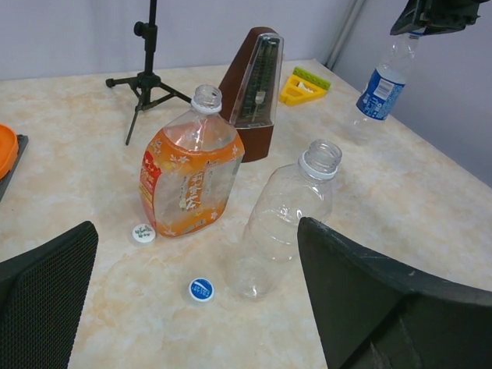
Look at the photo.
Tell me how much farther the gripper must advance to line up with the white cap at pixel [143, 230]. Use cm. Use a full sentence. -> Projected onto the approach axis, the distance from the fingertips to the white cap at pixel [143, 230] comes to 14.7 centimeters.
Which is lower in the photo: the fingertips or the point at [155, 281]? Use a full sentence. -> The point at [155, 281] is lower in the photo.
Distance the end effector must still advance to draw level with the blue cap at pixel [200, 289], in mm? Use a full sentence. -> Moving straight along its axis, the tool tip reaches the level of the blue cap at pixel [200, 289] after 71 millimeters.
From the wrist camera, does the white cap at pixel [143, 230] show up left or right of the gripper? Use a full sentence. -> The lateral correction needed for the white cap at pixel [143, 230] is to the left.
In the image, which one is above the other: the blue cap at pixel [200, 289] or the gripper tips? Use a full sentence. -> In the image, the gripper tips are above the blue cap at pixel [200, 289].
